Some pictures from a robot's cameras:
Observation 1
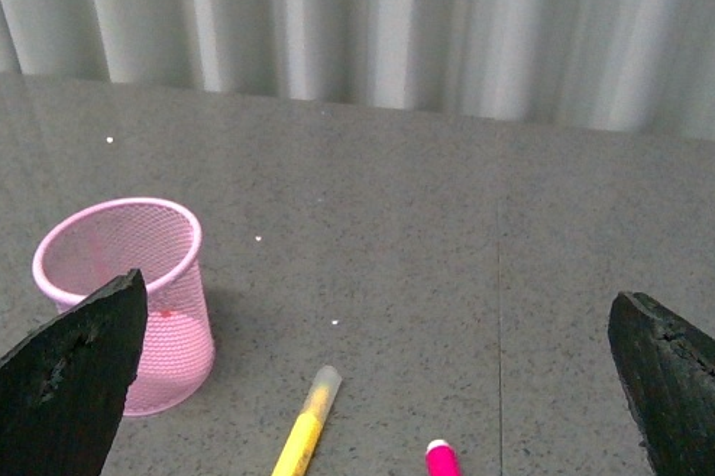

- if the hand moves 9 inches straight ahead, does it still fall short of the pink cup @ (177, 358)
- no
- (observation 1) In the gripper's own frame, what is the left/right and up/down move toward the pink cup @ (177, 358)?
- left 3.8 inches; down 7.3 inches
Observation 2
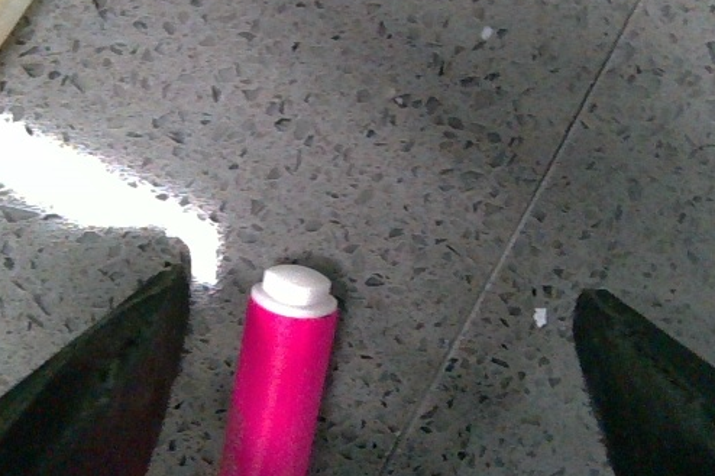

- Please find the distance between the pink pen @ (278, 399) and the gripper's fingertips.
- 0.9 inches
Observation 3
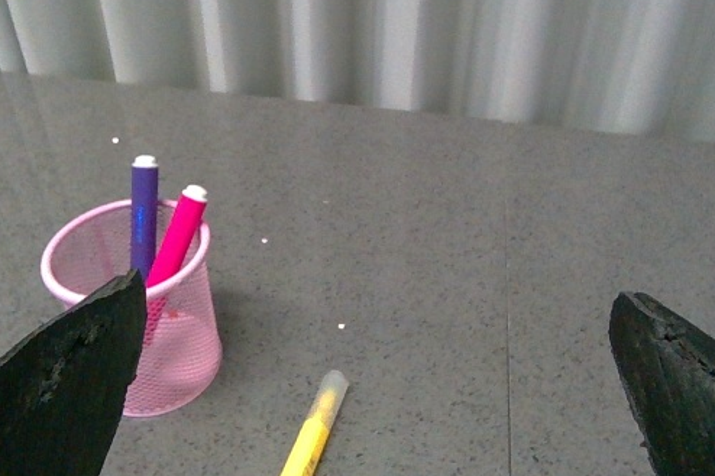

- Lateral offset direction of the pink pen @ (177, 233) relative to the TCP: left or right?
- left
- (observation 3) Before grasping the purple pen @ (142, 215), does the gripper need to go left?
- yes
